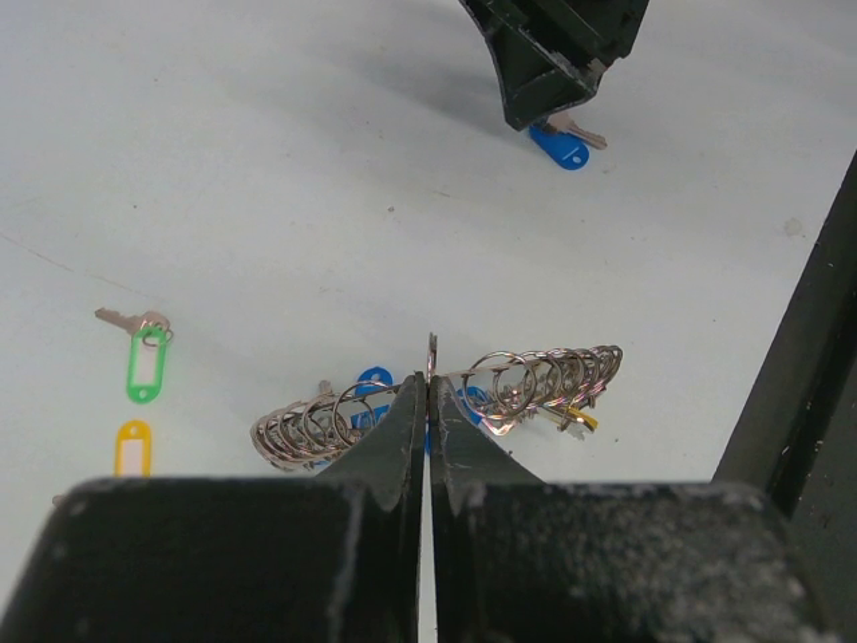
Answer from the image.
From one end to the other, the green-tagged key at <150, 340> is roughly 0.049 m.
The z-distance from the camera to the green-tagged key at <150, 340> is 0.336 m.
